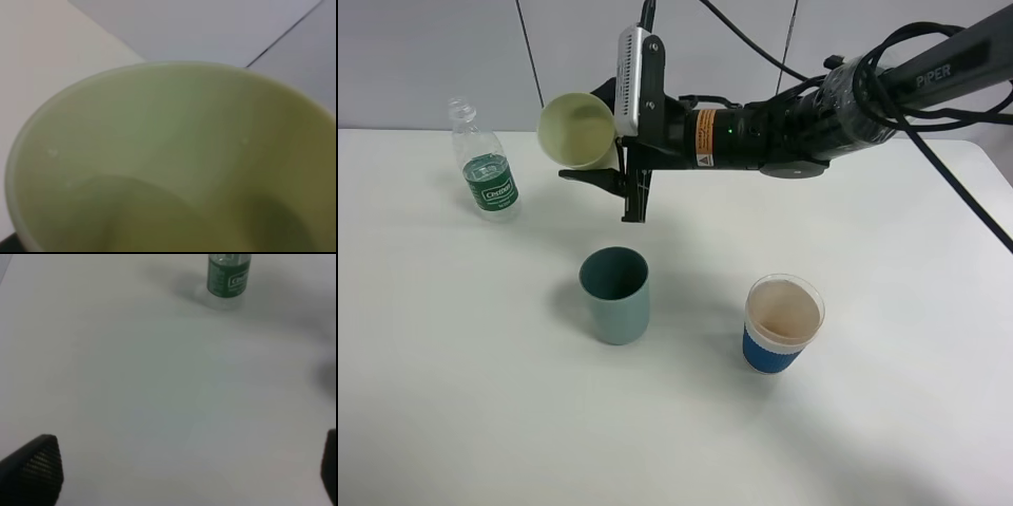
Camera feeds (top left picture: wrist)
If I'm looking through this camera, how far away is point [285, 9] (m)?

around 0.613 meters

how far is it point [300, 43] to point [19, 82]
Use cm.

around 51.1 centimeters

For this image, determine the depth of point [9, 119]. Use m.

around 0.358 meters

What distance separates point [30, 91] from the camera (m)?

around 0.411 meters

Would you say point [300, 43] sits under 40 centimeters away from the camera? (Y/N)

N

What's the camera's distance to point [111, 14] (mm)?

around 644 millimeters

